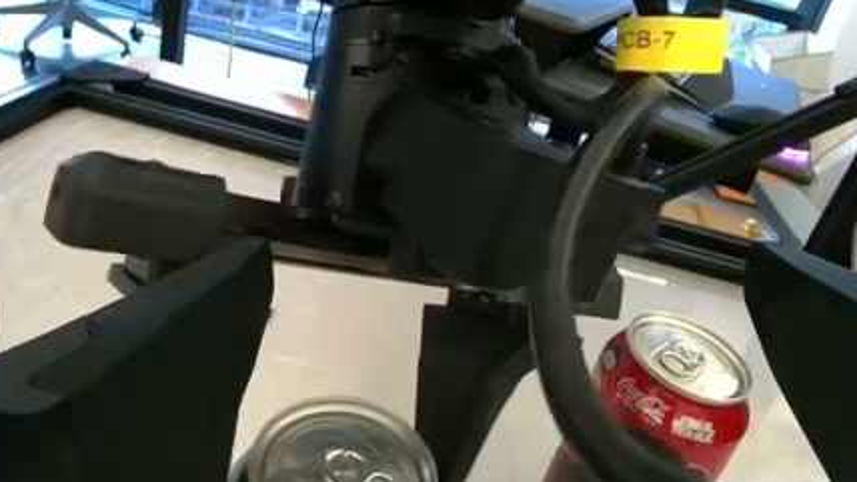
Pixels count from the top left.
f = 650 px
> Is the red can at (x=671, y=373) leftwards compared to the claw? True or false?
false
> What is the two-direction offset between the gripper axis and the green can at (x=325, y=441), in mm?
40 mm left, 84 mm down
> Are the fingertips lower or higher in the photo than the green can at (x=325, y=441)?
higher
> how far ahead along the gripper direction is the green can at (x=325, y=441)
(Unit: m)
about 0.049 m
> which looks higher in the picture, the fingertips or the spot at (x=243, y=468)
the fingertips
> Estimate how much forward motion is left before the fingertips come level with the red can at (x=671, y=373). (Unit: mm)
about 119 mm
